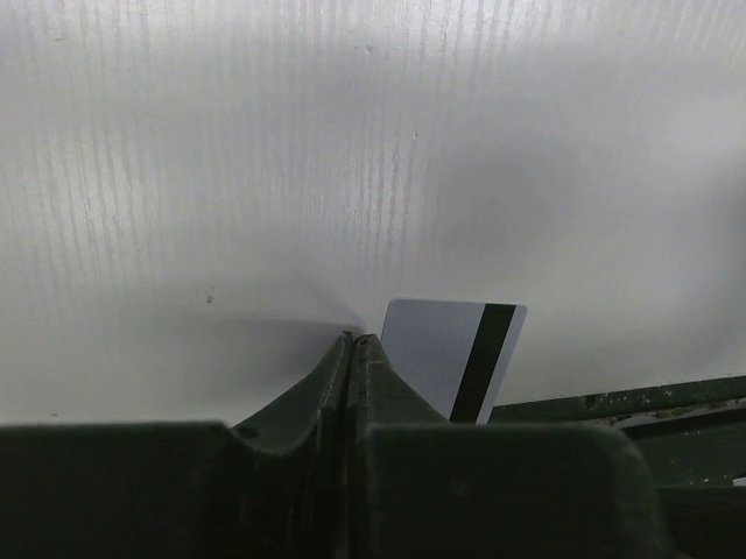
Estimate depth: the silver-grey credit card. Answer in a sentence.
Looking through the camera, the silver-grey credit card is about 16.4 centimetres away.
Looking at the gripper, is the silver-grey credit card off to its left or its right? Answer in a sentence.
To line up with the silver-grey credit card, the gripper must shift right.
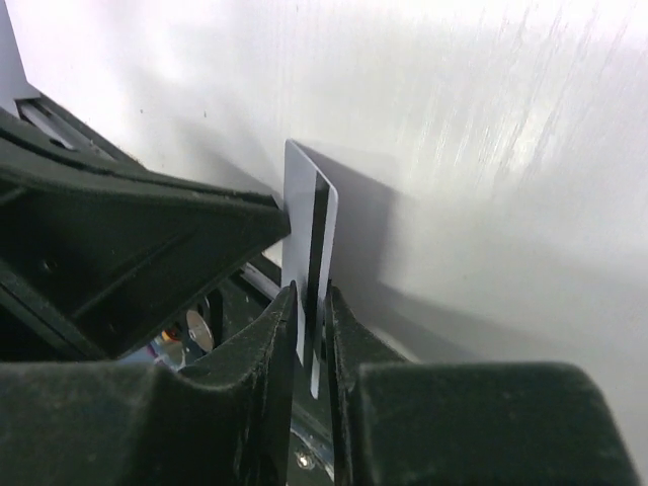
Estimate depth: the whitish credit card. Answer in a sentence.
Looking through the camera, the whitish credit card is about 14.0 centimetres away.
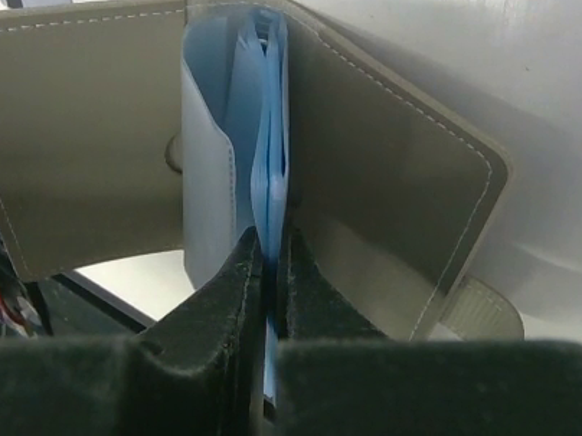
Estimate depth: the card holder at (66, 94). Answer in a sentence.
Looking through the camera, the card holder at (66, 94) is about 15.1 centimetres away.
